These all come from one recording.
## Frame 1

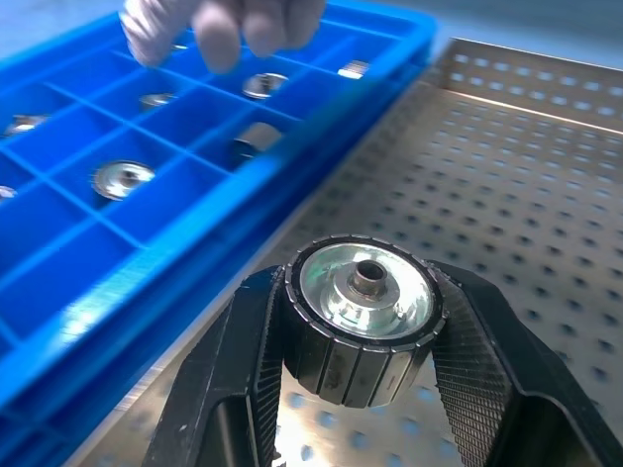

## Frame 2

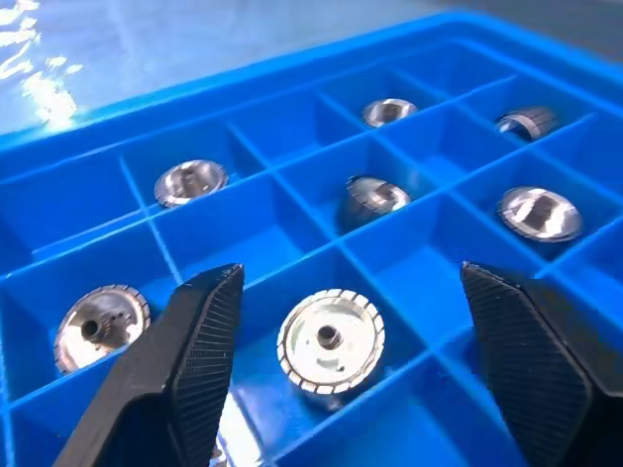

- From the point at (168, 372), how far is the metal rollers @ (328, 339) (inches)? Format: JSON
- {"estimate_in": 3.5}
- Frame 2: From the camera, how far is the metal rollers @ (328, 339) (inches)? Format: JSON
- {"estimate_in": 5.6}
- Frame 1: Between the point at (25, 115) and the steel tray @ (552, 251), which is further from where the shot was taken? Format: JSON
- {"estimate": "point at (25, 115)"}
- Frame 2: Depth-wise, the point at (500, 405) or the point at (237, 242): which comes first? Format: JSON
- {"estimate": "point at (500, 405)"}
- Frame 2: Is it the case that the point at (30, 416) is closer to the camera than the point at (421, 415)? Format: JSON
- {"estimate": true}
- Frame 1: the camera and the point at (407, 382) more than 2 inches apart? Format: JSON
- {"estimate": true}
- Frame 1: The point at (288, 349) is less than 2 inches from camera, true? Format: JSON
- {"estimate": false}
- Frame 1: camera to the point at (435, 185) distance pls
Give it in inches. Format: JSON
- {"estimate_in": 10.0}
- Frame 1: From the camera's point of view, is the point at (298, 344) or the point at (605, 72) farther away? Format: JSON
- {"estimate": "point at (605, 72)"}
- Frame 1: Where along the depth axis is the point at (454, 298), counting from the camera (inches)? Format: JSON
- {"estimate_in": 3.1}
